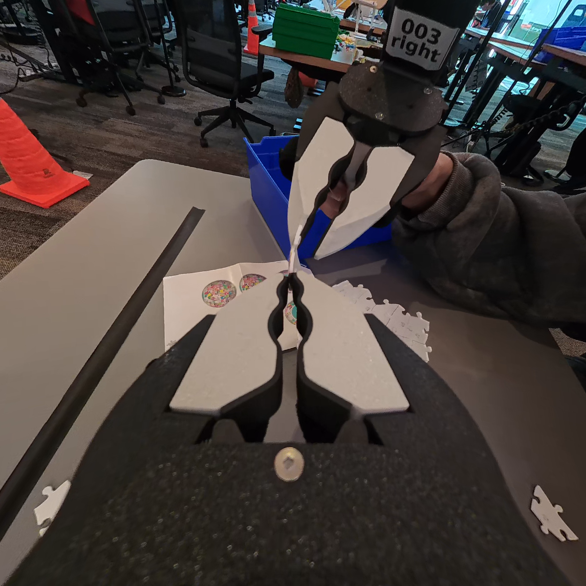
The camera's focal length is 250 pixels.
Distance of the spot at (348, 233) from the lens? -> 5.9 in
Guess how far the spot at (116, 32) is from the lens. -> 73.0 in
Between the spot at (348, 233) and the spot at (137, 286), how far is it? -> 11.8 in
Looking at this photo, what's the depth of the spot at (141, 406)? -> 2.5 in
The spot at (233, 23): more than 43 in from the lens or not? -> yes
